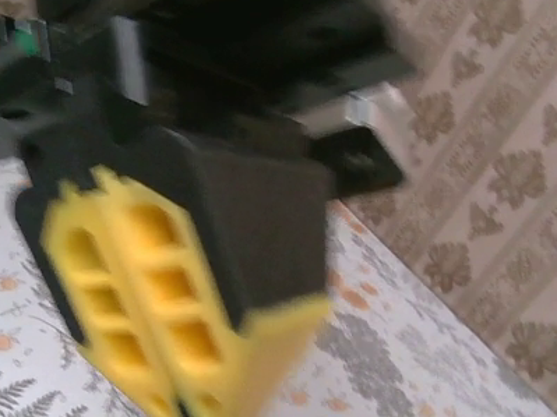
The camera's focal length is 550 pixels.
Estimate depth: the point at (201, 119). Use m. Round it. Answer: 0.11
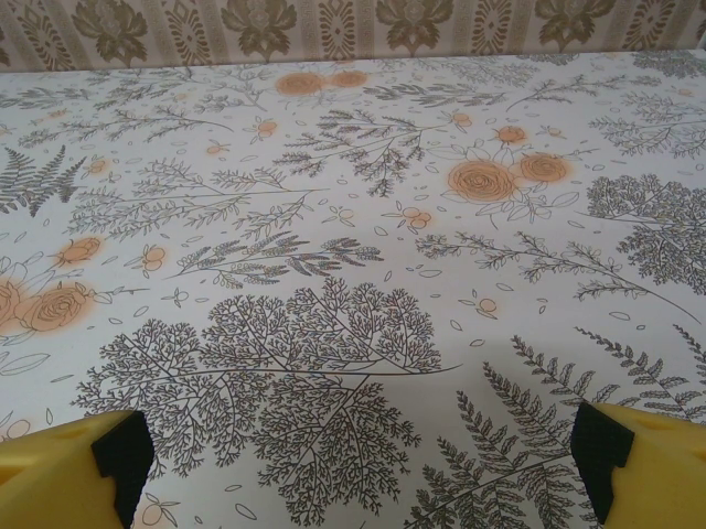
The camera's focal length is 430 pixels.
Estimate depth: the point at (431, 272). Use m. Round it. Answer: 0.22
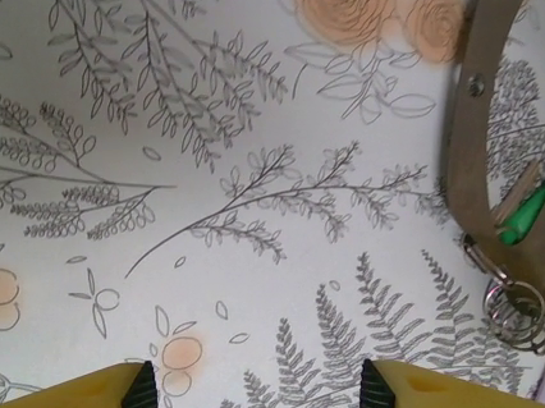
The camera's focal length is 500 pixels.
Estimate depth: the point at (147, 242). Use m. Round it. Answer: 0.15
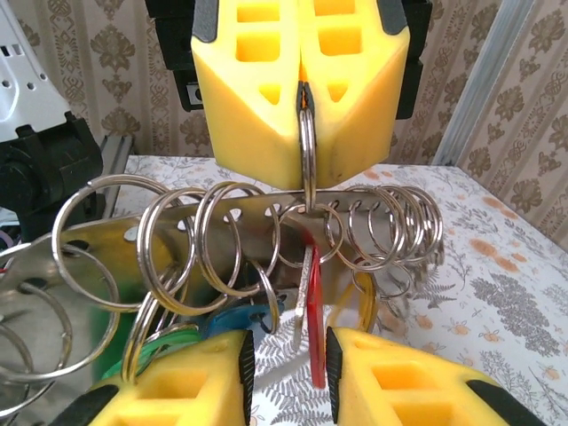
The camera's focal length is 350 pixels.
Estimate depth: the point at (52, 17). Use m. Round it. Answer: 0.53
